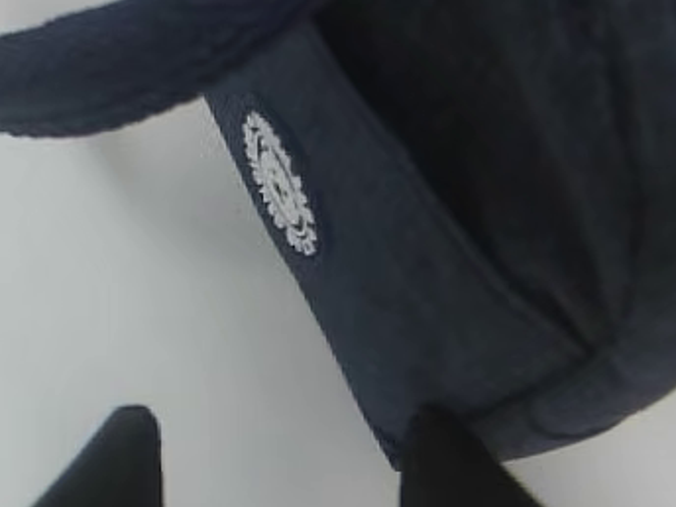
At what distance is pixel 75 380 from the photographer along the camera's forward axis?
264 mm

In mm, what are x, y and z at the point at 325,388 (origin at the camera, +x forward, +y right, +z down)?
(269, -4, 37)

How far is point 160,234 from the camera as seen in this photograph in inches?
10.95

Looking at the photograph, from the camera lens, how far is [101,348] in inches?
10.51

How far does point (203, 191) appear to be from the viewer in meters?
0.283

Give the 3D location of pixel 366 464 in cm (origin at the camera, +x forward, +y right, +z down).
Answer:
(26.2, 0.7, 5.7)

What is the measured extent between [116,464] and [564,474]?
0.609 feet

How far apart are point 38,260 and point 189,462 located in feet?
0.238

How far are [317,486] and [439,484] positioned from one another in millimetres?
164

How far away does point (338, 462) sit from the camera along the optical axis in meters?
0.262

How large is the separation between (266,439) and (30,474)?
63 millimetres

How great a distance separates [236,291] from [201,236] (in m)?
0.020

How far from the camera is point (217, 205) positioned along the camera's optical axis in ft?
0.925

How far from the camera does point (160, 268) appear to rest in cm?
27.5

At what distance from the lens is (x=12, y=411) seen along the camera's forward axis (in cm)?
25.9

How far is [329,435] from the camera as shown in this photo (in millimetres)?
265

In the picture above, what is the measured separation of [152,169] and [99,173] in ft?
0.052

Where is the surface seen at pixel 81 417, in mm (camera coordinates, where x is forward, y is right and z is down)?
(261, -70, 45)
